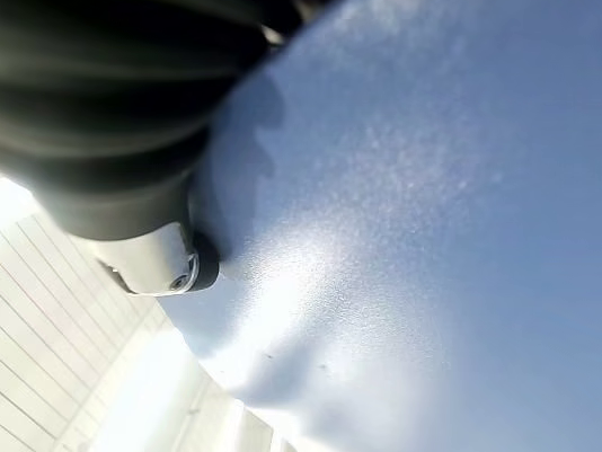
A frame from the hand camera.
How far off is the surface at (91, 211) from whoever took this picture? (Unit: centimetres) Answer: about 7.1 centimetres
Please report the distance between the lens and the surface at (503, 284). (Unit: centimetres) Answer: about 7.9 centimetres
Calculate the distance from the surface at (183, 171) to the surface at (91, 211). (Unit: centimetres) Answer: about 1.9 centimetres
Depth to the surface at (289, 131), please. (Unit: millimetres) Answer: about 72 millimetres
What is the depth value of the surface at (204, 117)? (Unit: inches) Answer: about 2.6 inches
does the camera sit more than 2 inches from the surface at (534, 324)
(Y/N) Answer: Y
